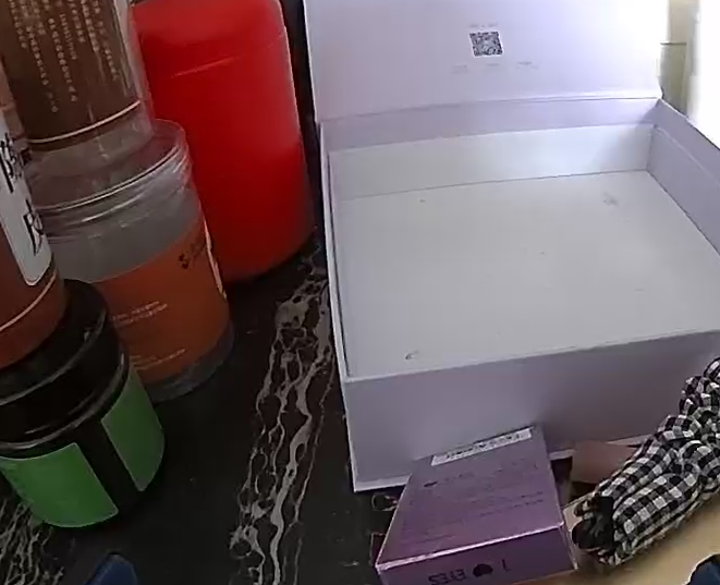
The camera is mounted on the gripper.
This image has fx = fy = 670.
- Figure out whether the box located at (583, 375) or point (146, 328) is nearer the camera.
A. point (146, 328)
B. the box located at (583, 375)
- B
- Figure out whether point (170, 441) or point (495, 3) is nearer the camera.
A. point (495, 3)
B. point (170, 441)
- B
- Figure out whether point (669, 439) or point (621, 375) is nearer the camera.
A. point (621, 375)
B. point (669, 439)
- B
